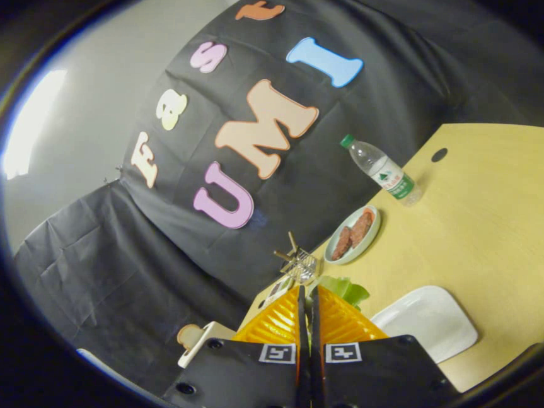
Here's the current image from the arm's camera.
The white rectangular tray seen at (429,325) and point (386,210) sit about 40.2 cm from each other.
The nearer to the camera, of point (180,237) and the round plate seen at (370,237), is the round plate seen at (370,237).
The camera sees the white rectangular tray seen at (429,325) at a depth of 14.3 cm.
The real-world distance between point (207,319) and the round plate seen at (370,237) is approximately 99.1 cm.
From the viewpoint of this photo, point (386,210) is 49.4 cm away.
